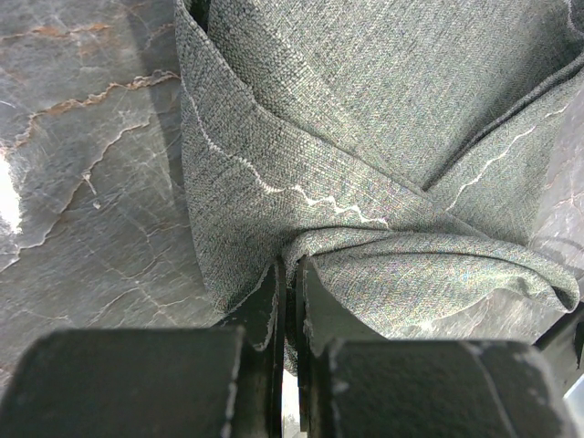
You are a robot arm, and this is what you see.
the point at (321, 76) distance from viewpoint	14.1 cm
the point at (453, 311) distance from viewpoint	19.3 cm
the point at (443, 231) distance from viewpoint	19.8 cm
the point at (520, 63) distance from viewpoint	20.1 cm
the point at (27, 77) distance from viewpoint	9.8 cm
